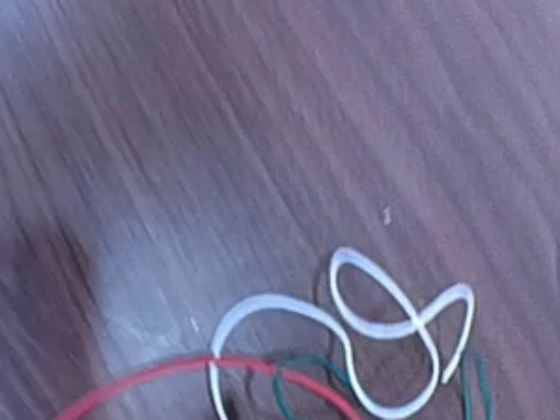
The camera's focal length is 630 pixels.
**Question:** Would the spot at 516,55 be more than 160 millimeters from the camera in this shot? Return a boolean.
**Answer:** true

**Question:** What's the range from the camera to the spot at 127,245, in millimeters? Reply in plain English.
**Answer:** The spot at 127,245 has a depth from the camera of 213 millimeters.

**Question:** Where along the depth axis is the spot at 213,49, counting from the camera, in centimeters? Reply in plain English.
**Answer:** From the lens, the spot at 213,49 is about 23.2 centimeters away.

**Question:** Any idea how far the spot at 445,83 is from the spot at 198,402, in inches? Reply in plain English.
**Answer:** The spot at 445,83 and the spot at 198,402 sit about 6.3 inches from each other.

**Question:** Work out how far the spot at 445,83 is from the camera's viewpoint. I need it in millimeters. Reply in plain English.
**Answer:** The spot at 445,83 is at a depth of 258 millimeters.

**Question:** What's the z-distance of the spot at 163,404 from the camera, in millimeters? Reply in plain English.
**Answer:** The camera sees the spot at 163,404 at a depth of 208 millimeters.

